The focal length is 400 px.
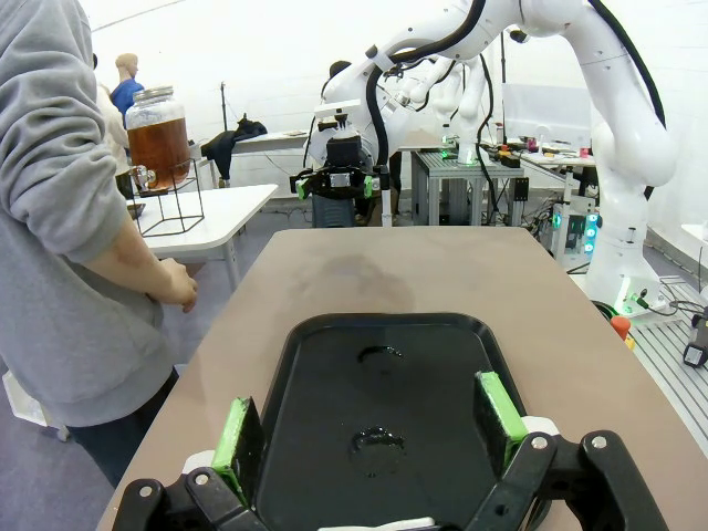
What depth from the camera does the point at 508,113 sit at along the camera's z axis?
87.77 inches

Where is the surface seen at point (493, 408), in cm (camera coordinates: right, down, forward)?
(4.3, 4.2, 11.4)

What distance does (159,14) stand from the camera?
321.6 cm

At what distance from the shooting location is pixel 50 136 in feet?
1.04

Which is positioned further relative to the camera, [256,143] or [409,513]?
[256,143]

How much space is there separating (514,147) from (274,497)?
2.69m

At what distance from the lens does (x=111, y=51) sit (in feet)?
11.08

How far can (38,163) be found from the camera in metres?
0.30

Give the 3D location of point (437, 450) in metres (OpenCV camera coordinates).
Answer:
(0.077, 0.169, 0.349)

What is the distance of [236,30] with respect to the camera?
331.4cm

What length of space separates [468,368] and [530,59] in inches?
154.13

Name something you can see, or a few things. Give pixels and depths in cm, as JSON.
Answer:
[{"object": "black tray", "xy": [322, 364], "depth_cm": 47.8}, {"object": "drink", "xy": [159, 149], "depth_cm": 86.8}]

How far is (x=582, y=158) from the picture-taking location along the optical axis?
215.1cm

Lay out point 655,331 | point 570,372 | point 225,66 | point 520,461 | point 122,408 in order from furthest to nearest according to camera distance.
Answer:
point 225,66 > point 655,331 > point 122,408 > point 570,372 > point 520,461

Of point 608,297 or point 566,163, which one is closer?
point 608,297

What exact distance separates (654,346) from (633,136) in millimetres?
401

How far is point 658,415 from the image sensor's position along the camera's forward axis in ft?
1.11

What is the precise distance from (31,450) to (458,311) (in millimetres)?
1830
